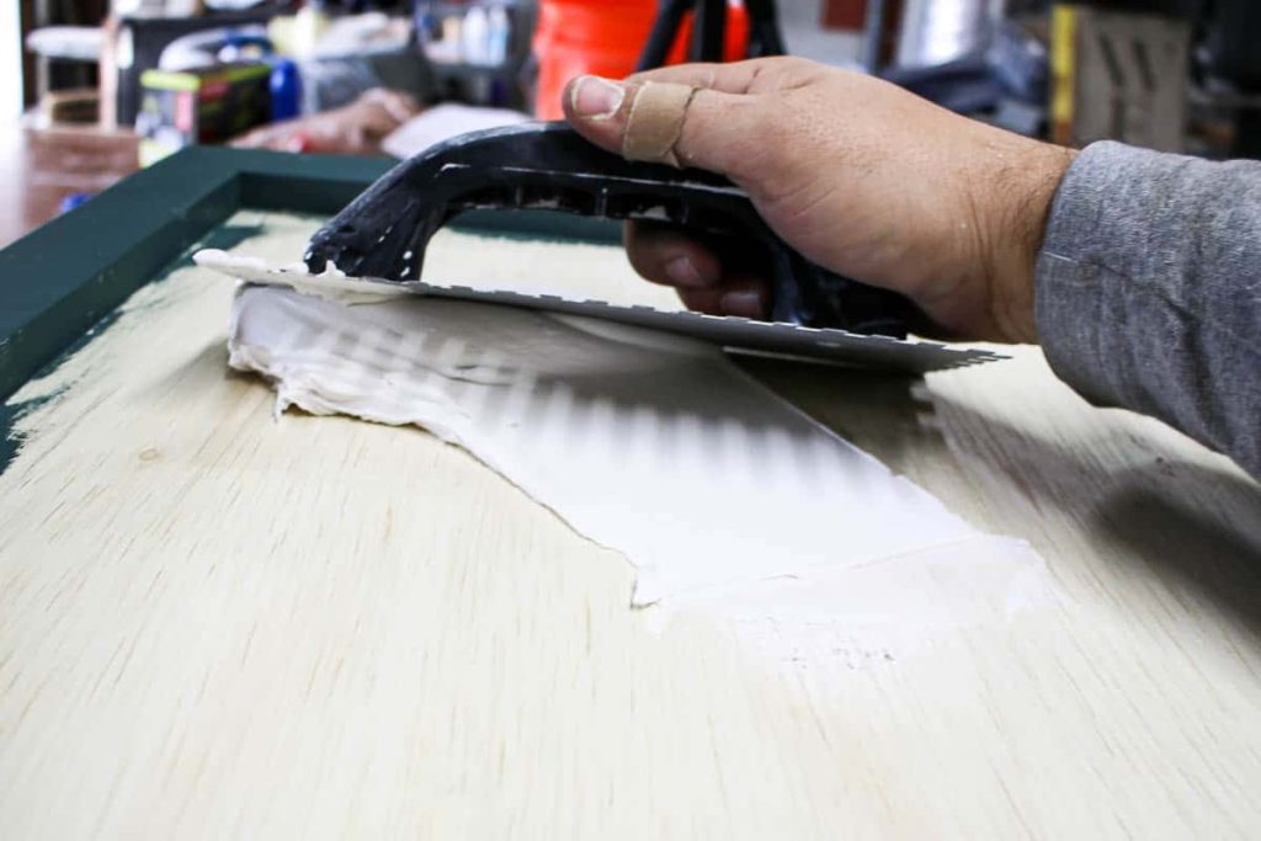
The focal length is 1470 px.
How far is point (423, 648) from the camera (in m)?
0.372
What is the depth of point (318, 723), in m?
0.350
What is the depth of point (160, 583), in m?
0.383
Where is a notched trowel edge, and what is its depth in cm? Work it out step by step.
Location: (617, 313)
Edge pixels: (195, 256), (1001, 357)
Size in the image = √((1001 - 195)² + (357 - 256)²) = 812 px
Real size ≈ 26.5 cm
Distance = focal length × real size / size in the image = 1470 × 26.5 / 812 = 48.0 cm
